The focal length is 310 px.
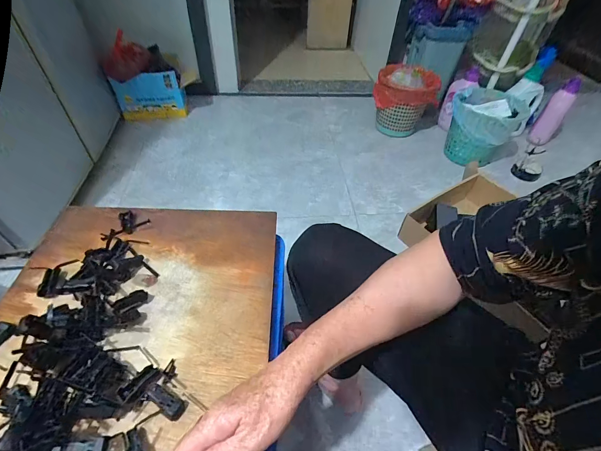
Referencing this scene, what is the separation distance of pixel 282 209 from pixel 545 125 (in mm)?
1137

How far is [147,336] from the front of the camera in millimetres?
433

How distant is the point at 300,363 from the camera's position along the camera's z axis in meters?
0.28

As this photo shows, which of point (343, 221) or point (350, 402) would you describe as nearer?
point (350, 402)

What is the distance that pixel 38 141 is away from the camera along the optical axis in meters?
0.90

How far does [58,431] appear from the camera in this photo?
315 mm

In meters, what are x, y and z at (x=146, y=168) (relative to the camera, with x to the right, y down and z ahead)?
(-0.576, -0.213, 1.165)

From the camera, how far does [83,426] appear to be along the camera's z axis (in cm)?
36.2

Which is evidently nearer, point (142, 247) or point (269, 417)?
point (269, 417)

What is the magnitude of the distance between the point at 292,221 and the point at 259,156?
0.39 meters

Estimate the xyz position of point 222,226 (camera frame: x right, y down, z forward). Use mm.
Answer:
(-146, 2, 581)

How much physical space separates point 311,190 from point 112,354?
2.699 ft

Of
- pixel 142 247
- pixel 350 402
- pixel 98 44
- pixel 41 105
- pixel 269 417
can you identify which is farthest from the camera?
pixel 98 44

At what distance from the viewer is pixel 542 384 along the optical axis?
258mm

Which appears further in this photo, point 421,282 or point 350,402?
point 350,402

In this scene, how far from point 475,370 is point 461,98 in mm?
1065

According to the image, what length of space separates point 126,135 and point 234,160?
0.46 meters

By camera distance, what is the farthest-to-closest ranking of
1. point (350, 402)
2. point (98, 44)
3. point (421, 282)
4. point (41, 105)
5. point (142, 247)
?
point (98, 44) > point (41, 105) > point (350, 402) > point (142, 247) > point (421, 282)

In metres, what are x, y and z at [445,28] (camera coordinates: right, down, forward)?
(0.587, -0.796, 1.258)

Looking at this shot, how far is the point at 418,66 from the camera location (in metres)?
1.22

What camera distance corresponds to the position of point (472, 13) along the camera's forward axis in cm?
121.3

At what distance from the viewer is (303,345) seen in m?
0.29

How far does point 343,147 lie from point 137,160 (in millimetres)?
801
